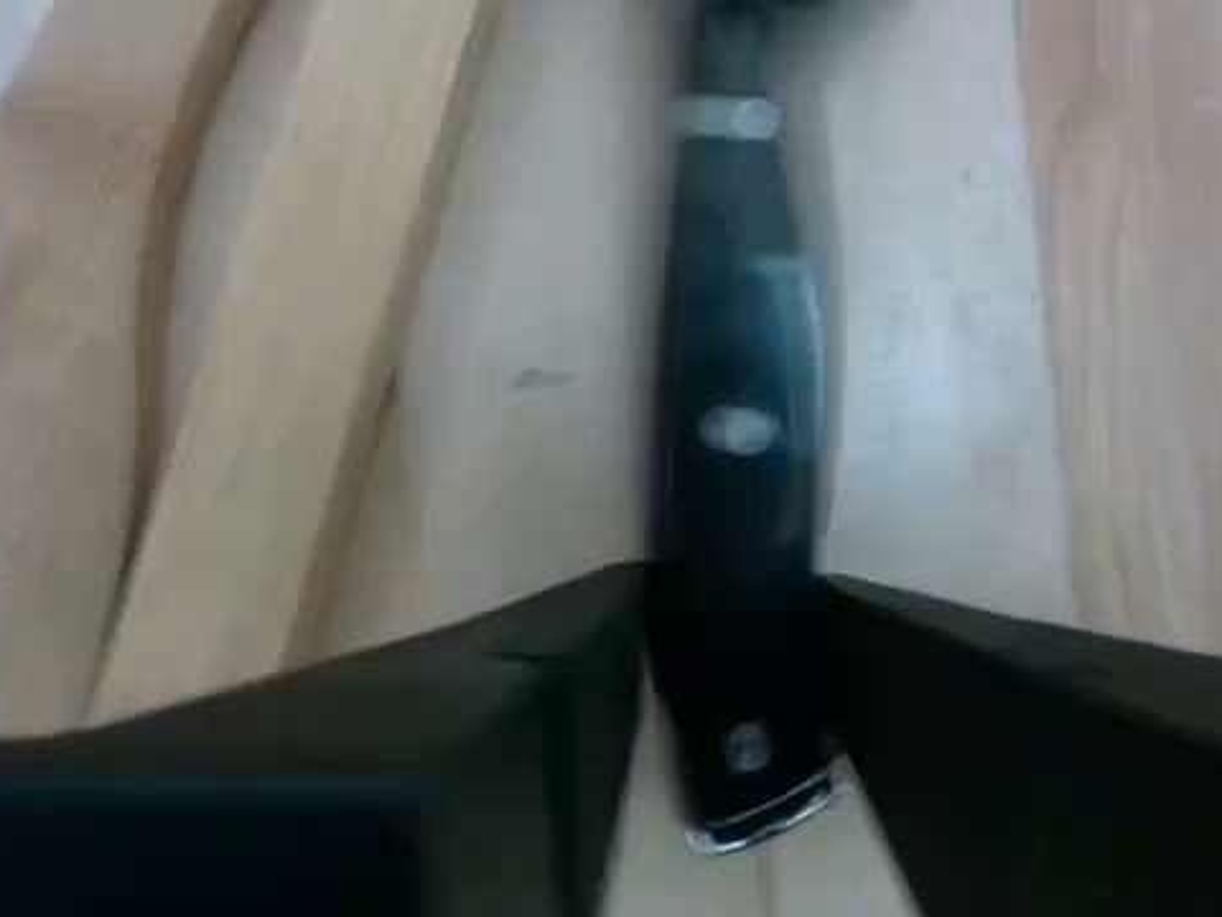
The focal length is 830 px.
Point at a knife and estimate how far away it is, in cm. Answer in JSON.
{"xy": [734, 434], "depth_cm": 9.2}
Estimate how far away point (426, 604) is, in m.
0.095
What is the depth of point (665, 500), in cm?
9.4
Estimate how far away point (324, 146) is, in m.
0.091
